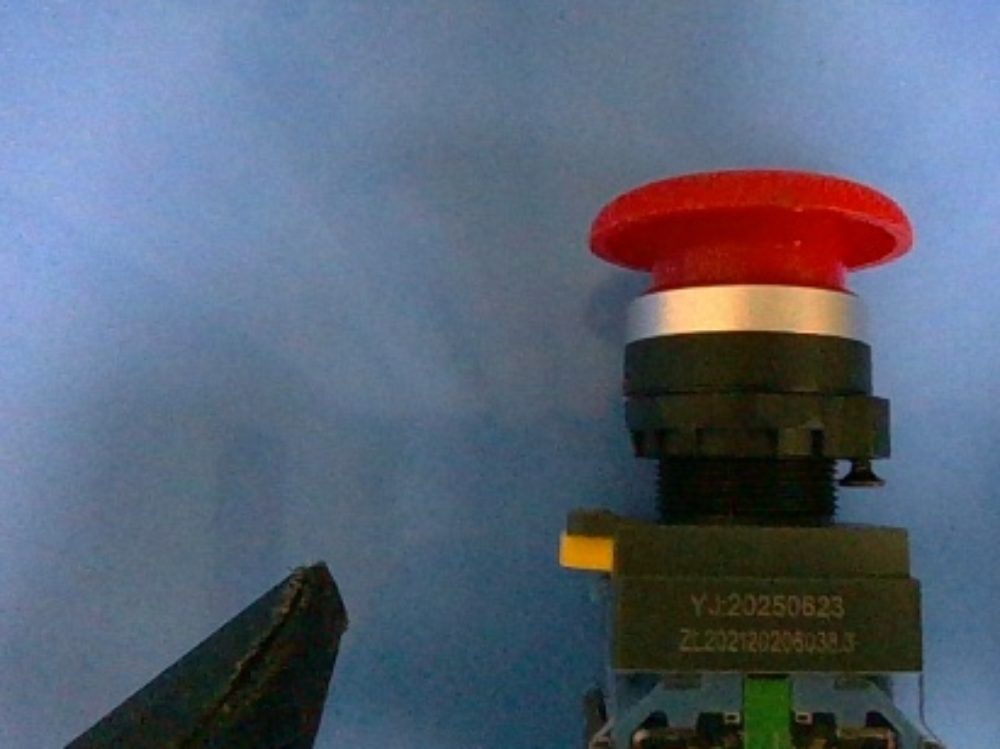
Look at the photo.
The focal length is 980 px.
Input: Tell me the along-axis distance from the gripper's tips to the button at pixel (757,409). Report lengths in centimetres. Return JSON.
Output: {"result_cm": 1.1}
